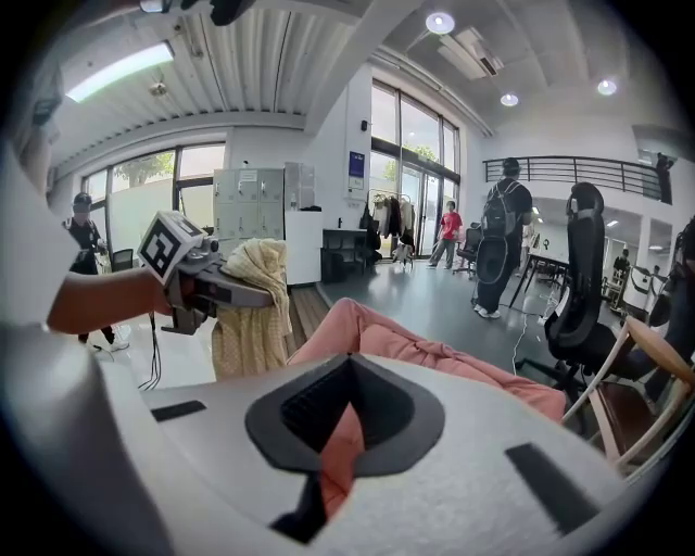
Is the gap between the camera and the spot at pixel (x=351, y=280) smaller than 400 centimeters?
yes
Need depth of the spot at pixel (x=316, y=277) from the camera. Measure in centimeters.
243.6 centimeters
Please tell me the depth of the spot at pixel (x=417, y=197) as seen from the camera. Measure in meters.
3.832 meters
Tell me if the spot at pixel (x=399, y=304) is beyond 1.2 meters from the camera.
yes
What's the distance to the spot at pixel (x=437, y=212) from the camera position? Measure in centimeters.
425.2 centimeters
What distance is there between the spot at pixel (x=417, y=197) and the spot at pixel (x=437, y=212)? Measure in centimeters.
90.7 centimeters
